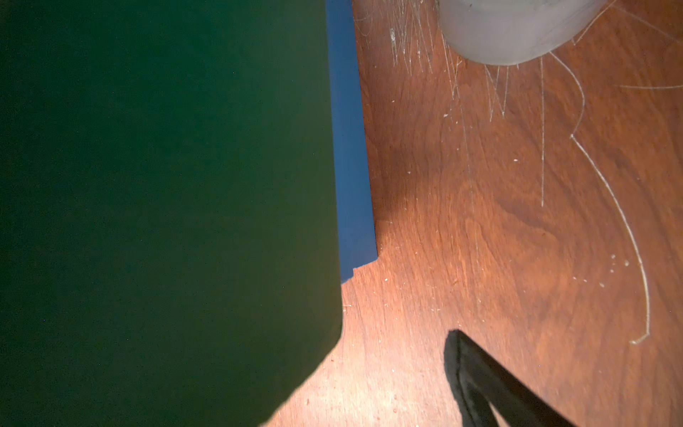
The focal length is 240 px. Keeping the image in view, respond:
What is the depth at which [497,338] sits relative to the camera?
15.7cm

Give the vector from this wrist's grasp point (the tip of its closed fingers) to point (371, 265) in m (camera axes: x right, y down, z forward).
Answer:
(0.032, -0.009, 0.102)

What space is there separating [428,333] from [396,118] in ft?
0.517

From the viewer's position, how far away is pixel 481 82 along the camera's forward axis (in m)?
0.173

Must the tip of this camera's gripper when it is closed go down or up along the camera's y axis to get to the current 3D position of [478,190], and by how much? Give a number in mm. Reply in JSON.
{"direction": "up", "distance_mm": 64}

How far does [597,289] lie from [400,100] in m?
0.171

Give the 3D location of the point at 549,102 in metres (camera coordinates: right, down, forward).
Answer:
(0.142, -0.065, 0.155)

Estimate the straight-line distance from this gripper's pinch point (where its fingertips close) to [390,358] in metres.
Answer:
0.114

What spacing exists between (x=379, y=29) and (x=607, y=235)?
213mm

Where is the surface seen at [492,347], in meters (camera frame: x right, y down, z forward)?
(0.107, 0.084, 0.158)

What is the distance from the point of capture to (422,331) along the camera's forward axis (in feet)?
0.580

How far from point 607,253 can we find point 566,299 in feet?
0.108

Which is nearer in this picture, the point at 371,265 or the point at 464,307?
the point at 464,307

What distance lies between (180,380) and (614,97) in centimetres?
24.6

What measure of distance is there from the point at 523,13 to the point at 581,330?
172mm

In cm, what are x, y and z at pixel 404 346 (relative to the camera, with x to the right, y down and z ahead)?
(5.5, 9.5, 18.1)

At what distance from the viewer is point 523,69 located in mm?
162

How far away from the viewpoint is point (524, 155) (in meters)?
0.159

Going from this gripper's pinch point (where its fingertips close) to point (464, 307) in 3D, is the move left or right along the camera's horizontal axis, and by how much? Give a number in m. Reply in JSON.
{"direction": "right", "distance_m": 0.092}

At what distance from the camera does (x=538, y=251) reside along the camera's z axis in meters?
0.152

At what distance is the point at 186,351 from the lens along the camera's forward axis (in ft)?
0.210

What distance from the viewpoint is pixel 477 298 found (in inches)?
6.44

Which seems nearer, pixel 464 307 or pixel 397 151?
pixel 464 307

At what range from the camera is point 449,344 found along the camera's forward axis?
0.164 meters
